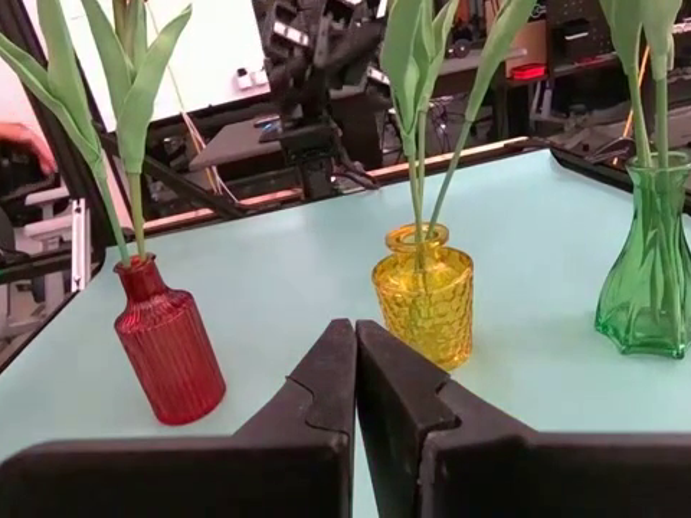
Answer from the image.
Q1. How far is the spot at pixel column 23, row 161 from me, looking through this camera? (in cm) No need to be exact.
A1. Approximately 70 centimetres.

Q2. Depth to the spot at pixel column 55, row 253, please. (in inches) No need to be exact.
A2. Approximately 31 inches.

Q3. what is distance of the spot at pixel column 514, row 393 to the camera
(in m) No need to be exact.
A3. Approximately 0.32 metres.

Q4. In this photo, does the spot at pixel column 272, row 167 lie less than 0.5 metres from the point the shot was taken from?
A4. Nope.

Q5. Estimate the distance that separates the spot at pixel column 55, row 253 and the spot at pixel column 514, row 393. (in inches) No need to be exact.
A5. Approximately 31 inches.

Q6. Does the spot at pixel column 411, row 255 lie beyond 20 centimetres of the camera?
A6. Yep.

